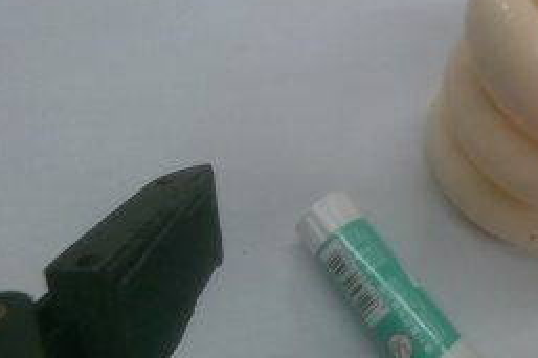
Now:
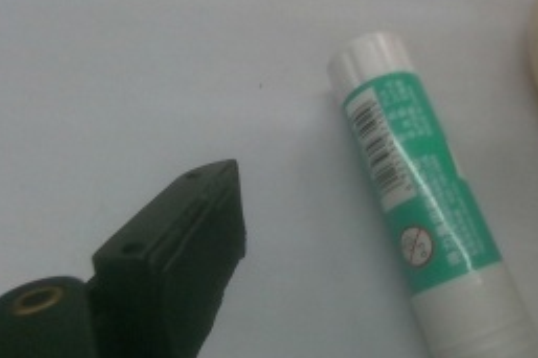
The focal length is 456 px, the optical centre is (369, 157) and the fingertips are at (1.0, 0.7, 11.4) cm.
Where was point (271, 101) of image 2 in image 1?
[255, 263]
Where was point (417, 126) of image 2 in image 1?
[376, 259]
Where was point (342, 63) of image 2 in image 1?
[307, 224]
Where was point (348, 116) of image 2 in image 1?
[323, 262]
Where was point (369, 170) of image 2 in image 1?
[350, 299]
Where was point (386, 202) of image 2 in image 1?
[369, 320]
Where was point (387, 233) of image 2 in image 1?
[374, 341]
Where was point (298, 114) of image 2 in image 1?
[280, 267]
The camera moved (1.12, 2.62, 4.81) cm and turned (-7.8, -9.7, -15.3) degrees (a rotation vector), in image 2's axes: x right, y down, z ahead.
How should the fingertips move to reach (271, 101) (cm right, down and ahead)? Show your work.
In image 1: (255, 263)
Lens distortion: small
With the camera's turn undone = (255, 263) rotated by (7.8, 9.7, 15.3) degrees = (320, 176)
Shift in y = 176 - 101 = 75 px
Pixels from centre = 176 - 157 = 19 px
Depth = (focal length * move down - pixels from centre * move ahead) / shift = (456 * 2.62 - 19 * 4.81) / 75 = (1194.72 - 91.39) / 75 = 1103.33 / 75 = 14.7 cm
Right of the camera = (x - centre x) * depth / focal length = (271 - 369) * 14.7 / 456 = -3.2 cm
Down from the camera = (y - centre y) * depth / focal length = (101 - 157) * 14.7 / 456 = -1.8 cm
From the fingertips = (right, down, depth) - fingertips = (-3.2, -1.8, 14.7) - (1.0, 0.7, 11.4) = (-4.2, -2.5, 3.3) cm
Between the fingers? no
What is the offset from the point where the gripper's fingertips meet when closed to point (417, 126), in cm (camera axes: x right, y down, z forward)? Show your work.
In image 1: (376, 259)
Lens distortion: small
With the camera's turn undone = (376, 259) rotated by (7.8, 9.7, 15.3) degrees = (433, 205)
Shift in y = 205 - 126 = 79 px
Pixels from centre = 205 - 157 = 48 px
Depth = (focal length * move down - pixels from centre * move ahead) / shift = (456 * 2.62 - 48 * 4.81) / 79 = (1194.72 - 230.88) / 79 = 963.84 / 79 = 12.2 cm
Right of the camera = (x - centre x) * depth / focal length = (417 - 369) * 12.2 / 456 = 1.3 cm
Down from the camera = (y - centre y) * depth / focal length = (126 - 157) * 12.2 / 456 = -0.8 cm
From the fingertips = (right, down, depth) - fingertips = (1.3, -0.8, 12.2) - (1.0, 0.7, 11.4) = (0.3, -1.5, 0.8) cm
Between the fingers? maybe
